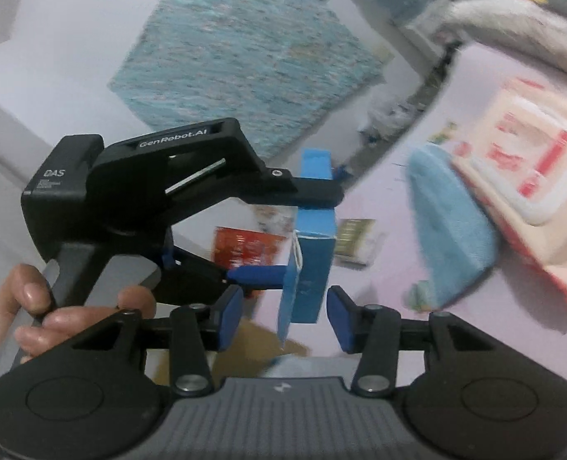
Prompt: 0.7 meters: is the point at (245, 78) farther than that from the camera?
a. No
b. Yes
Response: b.

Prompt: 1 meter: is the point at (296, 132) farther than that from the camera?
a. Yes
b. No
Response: a.

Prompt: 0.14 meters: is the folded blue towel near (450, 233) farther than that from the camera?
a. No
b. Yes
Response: b.

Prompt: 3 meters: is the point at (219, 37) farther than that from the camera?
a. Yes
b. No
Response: b.

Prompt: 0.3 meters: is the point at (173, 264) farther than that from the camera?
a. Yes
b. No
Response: b.

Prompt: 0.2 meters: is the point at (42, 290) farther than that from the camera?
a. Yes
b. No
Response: b.

